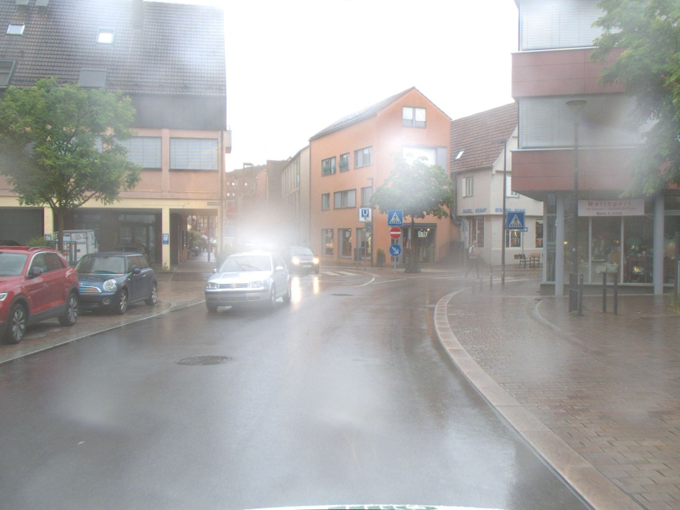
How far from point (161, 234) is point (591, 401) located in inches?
1474

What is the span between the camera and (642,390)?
7.56m

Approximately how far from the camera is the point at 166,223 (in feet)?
112

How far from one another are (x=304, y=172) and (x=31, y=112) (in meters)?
47.8

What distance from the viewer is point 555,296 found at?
2228 centimetres

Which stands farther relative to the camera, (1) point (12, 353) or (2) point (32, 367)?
(1) point (12, 353)

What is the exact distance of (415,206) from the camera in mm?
36126

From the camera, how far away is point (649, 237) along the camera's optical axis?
72.4ft

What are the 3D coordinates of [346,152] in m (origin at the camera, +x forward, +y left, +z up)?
(54.56, -0.52, 7.78)

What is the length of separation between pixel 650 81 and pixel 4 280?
45.0 ft

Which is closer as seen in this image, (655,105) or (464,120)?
(655,105)

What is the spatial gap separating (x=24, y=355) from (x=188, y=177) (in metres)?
24.4

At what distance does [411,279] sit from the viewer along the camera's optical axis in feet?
109

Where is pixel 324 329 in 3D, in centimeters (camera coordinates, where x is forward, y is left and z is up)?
(1314, 29, -136)

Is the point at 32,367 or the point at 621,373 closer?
the point at 621,373

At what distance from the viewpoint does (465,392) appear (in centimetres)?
765

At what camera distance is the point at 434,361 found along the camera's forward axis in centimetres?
992

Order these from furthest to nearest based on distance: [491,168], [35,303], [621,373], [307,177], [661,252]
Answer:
[307,177], [491,168], [661,252], [35,303], [621,373]

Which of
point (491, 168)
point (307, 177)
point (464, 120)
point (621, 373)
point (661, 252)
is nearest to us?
point (621, 373)

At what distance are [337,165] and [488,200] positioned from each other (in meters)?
13.8

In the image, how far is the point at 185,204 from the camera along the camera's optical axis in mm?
34323

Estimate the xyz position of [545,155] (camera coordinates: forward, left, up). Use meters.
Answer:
(21.73, -6.53, 3.01)

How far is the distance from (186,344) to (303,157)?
56415 mm
